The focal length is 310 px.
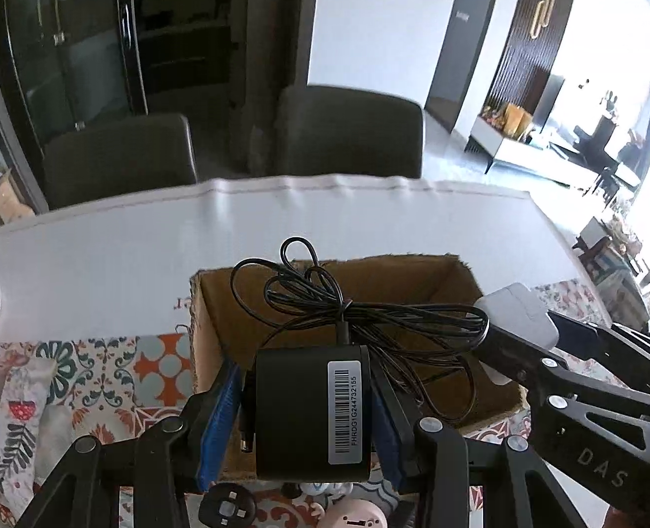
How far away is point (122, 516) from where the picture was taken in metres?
0.18

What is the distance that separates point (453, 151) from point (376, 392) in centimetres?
285.5

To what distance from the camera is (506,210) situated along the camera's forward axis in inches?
24.50

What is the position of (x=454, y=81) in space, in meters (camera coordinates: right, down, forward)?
(1.482, -2.069, 2.758)

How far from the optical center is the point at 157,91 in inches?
96.19

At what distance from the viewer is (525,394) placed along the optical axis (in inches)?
7.30

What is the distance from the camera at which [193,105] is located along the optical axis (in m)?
2.31

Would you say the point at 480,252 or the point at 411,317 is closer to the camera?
the point at 411,317

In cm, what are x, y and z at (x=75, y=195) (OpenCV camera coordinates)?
(-51.8, -16.0, 47.1)

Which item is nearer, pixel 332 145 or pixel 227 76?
pixel 332 145

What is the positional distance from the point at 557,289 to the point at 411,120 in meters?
0.52

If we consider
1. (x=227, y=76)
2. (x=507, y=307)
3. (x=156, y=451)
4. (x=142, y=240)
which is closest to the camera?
(x=156, y=451)

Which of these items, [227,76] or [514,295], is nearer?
[514,295]

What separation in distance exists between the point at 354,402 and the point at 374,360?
0.02 metres

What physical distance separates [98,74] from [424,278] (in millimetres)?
1529

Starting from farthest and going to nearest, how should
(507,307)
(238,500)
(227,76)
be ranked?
(227,76)
(238,500)
(507,307)

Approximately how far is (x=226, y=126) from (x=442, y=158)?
1742 mm

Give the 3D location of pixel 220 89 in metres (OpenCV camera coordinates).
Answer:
(-1.008, -1.798, 2.605)

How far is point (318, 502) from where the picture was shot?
0.23m

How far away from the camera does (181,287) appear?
376 mm

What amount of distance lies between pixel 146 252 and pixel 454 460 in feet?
1.52

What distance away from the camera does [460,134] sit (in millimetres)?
2547

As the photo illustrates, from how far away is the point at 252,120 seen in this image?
1.43 metres
